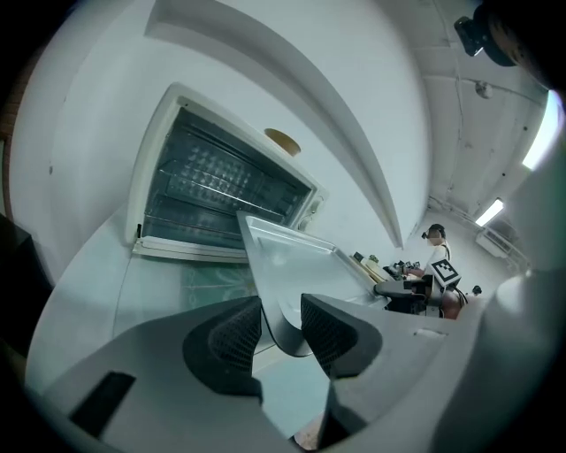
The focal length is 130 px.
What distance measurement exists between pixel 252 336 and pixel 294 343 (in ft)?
0.12

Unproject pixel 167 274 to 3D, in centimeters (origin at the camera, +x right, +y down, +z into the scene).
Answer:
(-18.9, 7.8, 17.3)

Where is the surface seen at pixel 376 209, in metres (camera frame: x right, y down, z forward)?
(1.055, -0.208, 1.323)

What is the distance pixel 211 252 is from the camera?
248mm

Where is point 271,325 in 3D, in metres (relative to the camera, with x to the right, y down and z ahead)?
(-0.009, 0.082, 0.097)

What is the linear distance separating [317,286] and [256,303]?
0.10m

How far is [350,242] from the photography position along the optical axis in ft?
4.36

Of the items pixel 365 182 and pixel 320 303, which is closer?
pixel 320 303

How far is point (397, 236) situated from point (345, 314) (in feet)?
10.51

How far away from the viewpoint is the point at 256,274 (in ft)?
0.41

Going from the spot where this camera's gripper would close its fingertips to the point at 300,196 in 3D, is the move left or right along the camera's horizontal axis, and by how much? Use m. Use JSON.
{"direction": "right", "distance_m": 0.039}

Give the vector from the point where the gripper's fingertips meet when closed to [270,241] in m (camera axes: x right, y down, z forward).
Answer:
(-0.028, -0.032, 0.101)

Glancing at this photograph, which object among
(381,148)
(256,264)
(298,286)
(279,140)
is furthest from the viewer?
(381,148)

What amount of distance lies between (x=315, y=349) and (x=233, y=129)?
0.900 feet

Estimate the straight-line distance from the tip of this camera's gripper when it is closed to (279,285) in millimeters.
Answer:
42

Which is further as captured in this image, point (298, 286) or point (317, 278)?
point (317, 278)

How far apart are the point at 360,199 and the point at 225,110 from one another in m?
1.22

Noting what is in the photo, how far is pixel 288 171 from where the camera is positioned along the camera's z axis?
267mm

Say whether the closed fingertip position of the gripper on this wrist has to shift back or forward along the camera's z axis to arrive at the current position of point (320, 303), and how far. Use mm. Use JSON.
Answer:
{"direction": "back", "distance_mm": 21}

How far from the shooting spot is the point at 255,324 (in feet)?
0.30

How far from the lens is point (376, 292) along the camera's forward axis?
0.24m

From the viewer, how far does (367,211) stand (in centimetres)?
122.9

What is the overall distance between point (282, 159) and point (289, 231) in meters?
0.14

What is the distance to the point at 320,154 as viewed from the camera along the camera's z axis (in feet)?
2.28

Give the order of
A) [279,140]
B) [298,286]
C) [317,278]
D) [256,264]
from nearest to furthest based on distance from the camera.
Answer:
[256,264]
[298,286]
[317,278]
[279,140]

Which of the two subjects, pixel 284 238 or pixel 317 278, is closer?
pixel 317 278

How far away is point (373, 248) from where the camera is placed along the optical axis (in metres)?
1.81
